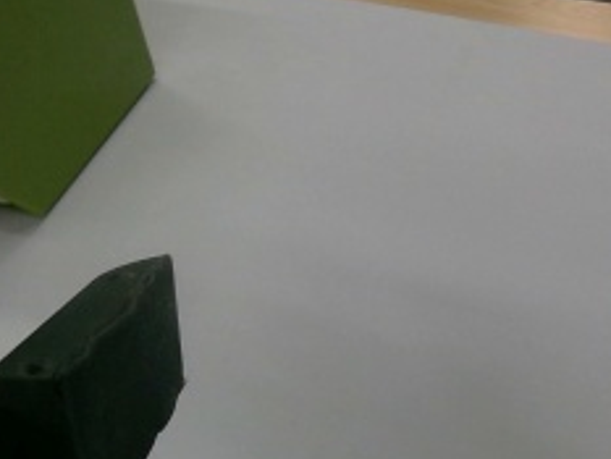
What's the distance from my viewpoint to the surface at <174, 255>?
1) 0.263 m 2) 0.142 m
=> 1)
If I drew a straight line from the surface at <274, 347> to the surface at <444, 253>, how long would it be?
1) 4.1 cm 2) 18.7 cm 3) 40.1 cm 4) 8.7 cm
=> 4)
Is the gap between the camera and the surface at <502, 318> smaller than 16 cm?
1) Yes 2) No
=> 2)
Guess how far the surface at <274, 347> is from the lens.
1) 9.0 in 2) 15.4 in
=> 1)
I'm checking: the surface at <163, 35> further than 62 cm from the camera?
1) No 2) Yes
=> 1)
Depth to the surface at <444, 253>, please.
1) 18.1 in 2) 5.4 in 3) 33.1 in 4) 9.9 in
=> 4)
